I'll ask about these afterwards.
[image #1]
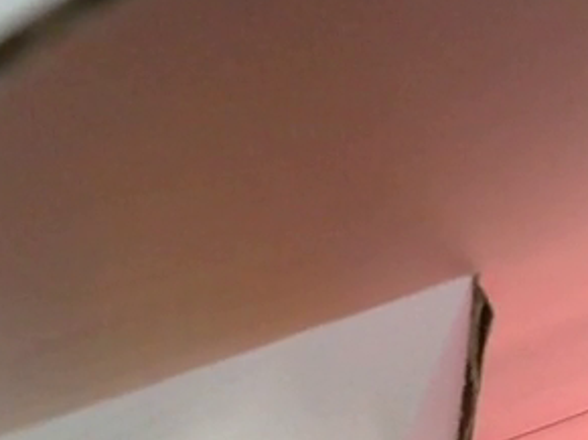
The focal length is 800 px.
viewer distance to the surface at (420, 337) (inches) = 8.5
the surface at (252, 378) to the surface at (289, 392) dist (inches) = 0.4
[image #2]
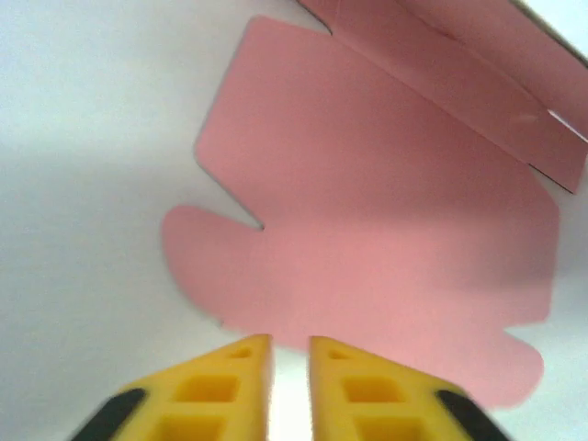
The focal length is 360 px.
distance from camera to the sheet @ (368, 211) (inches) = 6.3
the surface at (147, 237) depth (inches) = 4.8
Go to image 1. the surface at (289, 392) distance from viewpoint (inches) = 8.5
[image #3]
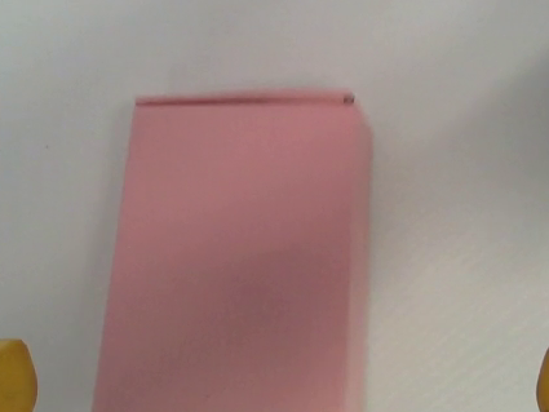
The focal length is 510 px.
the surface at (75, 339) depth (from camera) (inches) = 10.0
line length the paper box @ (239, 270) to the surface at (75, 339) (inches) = 4.2
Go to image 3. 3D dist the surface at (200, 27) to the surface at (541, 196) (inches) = 7.7
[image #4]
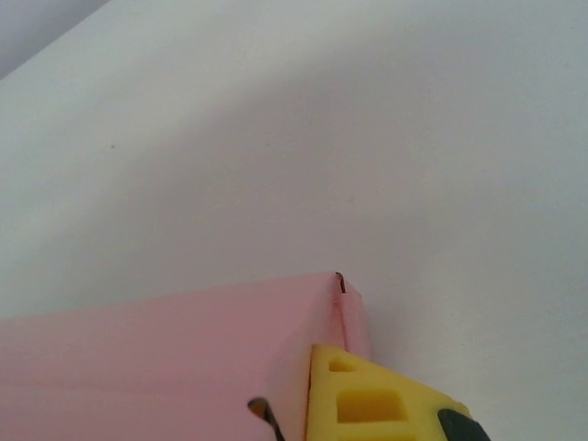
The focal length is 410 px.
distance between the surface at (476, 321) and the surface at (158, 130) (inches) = 8.9
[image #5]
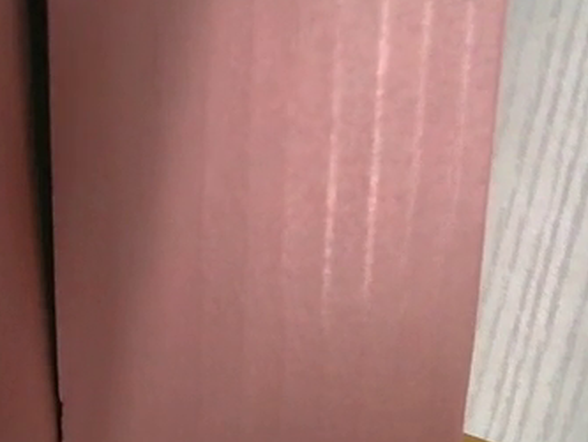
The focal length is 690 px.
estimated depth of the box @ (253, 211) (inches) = 2.5
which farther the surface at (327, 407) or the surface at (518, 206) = surface at (518, 206)
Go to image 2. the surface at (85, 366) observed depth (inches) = 4.2
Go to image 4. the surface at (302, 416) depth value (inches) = 2.7
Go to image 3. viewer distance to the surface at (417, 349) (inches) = 8.8
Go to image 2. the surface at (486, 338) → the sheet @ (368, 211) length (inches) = 3.7
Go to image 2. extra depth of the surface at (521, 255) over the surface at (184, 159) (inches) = 2.8
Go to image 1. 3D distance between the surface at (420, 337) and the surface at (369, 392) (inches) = 0.8
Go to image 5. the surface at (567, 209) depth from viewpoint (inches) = 7.1
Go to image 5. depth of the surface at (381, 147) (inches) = 2.5
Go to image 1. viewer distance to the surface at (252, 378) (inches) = 8.6
